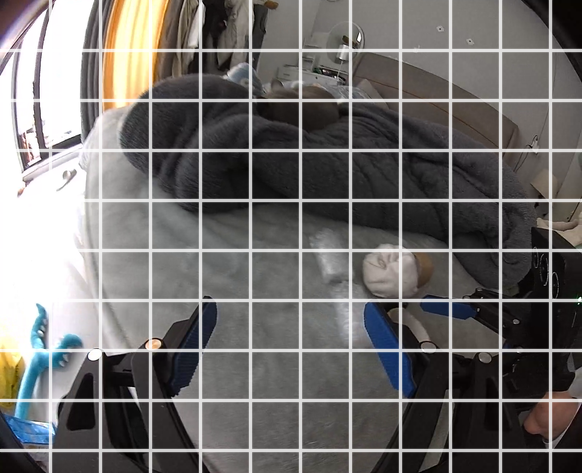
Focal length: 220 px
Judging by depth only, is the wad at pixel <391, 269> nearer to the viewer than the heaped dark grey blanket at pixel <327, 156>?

yes

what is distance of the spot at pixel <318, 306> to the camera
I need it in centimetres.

Close to 20.8 cm.

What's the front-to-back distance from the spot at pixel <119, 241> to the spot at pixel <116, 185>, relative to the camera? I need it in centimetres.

About 7.3 cm further away.

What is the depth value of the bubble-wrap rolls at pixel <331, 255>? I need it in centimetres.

23.6 cm or so.

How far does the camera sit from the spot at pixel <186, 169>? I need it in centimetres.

About 22.8 cm from the camera.

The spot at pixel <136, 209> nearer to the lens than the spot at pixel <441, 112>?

yes

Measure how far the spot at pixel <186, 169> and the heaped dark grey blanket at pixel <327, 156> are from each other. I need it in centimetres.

Best guess: 18.4 cm.

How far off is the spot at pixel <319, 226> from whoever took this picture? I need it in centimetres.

I'd estimate 32.5 cm.

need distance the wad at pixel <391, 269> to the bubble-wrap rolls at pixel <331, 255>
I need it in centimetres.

Best guess: 6.8 cm.

